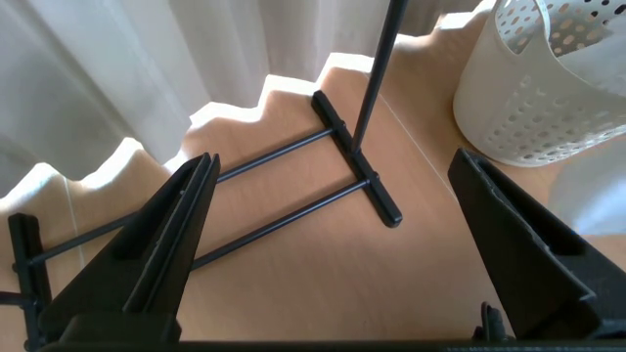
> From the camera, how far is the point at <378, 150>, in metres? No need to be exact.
It's 0.83 m away.
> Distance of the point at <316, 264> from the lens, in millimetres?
Somewhere near 708 mm.
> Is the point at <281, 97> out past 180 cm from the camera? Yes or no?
no
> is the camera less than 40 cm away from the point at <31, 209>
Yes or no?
no
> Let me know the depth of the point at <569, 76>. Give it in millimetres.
About 522 mm.
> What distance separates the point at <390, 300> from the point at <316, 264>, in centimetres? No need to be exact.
They're about 18 cm apart.
